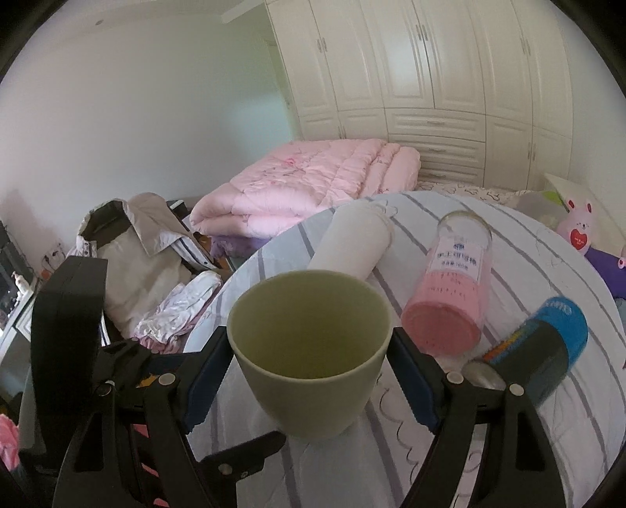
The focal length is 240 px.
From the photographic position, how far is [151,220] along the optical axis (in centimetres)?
70.4

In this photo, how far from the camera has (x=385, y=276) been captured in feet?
0.832

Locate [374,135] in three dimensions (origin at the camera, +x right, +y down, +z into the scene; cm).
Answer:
(52.9, -106.2, 167.5)

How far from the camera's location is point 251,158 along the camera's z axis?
270.7cm

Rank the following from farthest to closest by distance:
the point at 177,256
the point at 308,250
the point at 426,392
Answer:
the point at 177,256
the point at 308,250
the point at 426,392

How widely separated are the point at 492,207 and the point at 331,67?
186.4 centimetres

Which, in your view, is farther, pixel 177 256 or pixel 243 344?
pixel 177 256

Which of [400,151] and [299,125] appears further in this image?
[299,125]

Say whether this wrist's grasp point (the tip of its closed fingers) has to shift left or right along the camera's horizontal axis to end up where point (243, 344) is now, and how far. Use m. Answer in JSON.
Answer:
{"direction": "left", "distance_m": 0.033}

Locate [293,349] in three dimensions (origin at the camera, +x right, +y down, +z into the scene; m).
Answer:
(-0.010, 0.052, 0.149)

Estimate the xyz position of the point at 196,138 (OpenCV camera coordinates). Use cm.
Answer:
(-115.8, -134.4, 205.2)

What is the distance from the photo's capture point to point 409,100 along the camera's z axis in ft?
4.397

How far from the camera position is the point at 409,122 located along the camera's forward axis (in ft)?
4.781

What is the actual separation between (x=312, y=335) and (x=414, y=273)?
154mm

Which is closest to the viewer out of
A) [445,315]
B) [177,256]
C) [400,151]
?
[445,315]

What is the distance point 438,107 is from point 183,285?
1.900 m

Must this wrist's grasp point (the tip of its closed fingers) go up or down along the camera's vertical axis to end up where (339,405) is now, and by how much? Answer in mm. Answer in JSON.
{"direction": "down", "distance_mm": 22}

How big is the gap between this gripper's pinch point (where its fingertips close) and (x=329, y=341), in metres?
0.023

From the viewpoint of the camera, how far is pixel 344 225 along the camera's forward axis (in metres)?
0.239

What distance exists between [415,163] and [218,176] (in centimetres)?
207.4

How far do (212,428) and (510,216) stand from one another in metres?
0.466

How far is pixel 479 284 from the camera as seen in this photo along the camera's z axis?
0.147 m

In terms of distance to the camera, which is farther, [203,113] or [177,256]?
[203,113]

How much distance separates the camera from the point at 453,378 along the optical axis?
69mm

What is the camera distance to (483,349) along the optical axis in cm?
15.9

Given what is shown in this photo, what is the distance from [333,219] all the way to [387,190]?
776mm

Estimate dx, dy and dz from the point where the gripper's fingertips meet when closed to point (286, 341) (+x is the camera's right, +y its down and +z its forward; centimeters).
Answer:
(-1.5, 0.9, 1.5)
